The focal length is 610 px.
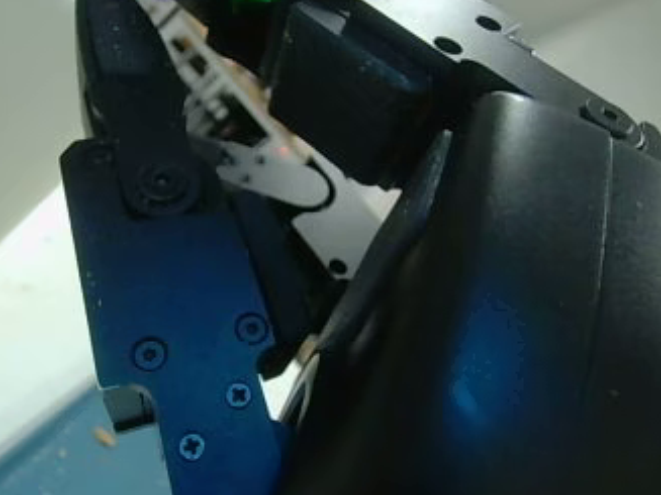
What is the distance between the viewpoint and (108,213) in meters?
0.081

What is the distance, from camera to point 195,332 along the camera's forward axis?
7.6cm

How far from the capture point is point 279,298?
3.27 inches

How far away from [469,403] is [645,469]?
0.017m

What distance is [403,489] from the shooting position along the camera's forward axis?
0.179ft

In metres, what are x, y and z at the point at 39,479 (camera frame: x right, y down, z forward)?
(-0.123, 0.098, 0.251)

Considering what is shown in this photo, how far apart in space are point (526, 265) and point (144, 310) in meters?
0.046

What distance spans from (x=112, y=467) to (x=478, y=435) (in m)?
0.282

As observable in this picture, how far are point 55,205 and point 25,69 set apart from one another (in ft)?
0.877

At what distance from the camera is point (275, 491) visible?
69mm

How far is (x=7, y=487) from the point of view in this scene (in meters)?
0.234

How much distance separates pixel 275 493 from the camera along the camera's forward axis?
2.69 inches

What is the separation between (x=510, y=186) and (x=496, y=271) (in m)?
0.011

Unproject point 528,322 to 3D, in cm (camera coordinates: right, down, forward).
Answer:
(1.9, 0.7, 5.9)

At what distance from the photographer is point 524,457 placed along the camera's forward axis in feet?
0.178

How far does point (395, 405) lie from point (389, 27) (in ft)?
0.177

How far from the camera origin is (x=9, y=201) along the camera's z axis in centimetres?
21.3

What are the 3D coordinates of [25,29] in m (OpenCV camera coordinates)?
(-0.093, -0.067, 0.180)
